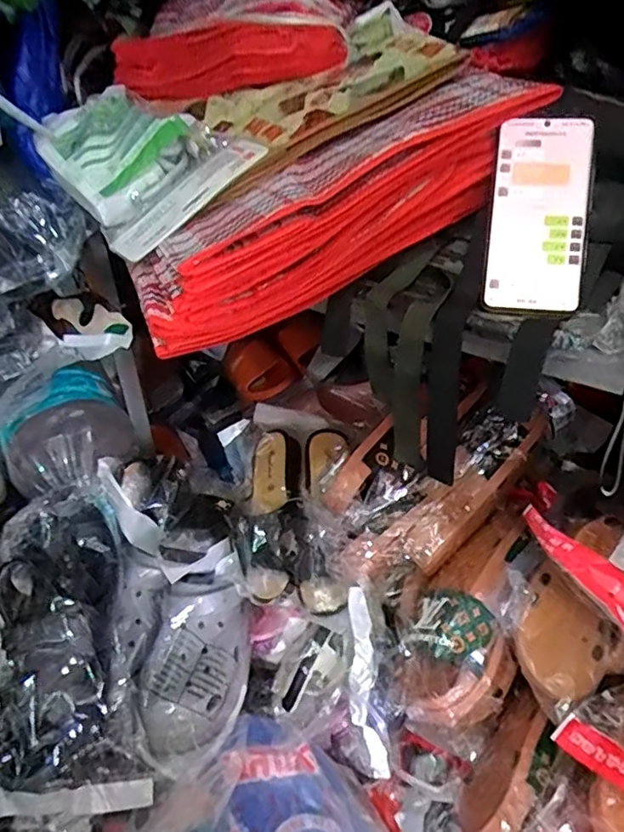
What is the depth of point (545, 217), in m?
0.451
